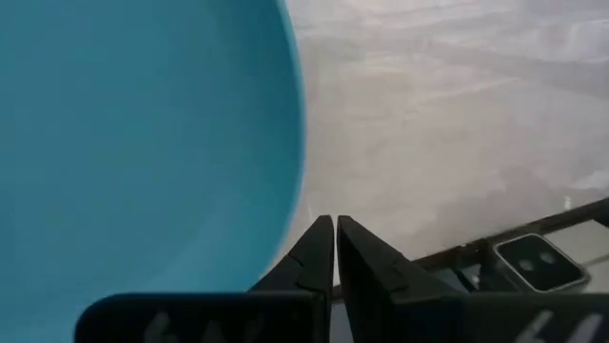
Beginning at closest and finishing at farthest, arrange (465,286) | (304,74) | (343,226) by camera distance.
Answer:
(343,226), (304,74), (465,286)

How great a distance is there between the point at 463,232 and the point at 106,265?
0.213 metres

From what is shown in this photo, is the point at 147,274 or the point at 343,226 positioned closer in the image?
the point at 343,226

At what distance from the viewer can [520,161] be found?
191mm

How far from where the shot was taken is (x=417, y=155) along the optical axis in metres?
0.168

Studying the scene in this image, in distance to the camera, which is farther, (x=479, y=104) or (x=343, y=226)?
(x=479, y=104)

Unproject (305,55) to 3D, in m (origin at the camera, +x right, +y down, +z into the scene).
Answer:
(0.000, -0.049, 0.127)

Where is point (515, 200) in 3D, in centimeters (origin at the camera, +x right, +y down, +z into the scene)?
(14.2, 1.8, 20.8)

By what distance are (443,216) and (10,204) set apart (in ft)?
0.724

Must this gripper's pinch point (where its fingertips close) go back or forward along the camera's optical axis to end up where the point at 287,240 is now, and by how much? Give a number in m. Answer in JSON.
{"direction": "forward", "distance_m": 0.062}

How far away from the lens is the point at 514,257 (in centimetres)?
20.2

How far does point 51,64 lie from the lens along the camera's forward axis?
0.339 feet

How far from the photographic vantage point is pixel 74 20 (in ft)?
0.326

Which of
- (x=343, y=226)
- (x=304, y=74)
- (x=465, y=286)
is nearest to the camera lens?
(x=343, y=226)

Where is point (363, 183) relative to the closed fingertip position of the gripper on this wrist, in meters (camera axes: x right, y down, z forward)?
(0.021, -0.014, 0.058)

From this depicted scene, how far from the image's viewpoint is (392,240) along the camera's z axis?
7.68 inches

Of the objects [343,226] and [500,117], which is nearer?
[343,226]

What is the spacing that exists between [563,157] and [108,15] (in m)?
0.257

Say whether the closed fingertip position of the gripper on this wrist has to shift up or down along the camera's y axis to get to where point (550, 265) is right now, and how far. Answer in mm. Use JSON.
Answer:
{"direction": "down", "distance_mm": 38}

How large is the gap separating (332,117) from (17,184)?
0.430 feet

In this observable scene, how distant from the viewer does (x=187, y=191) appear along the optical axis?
13.8cm

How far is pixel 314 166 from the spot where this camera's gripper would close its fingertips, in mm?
51

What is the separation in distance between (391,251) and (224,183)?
87 mm

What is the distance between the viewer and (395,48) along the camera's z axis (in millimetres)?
135

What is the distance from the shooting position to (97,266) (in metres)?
0.145

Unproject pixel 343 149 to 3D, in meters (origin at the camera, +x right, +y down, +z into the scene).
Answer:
(0.018, -0.013, 0.154)

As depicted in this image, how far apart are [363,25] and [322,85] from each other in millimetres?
30
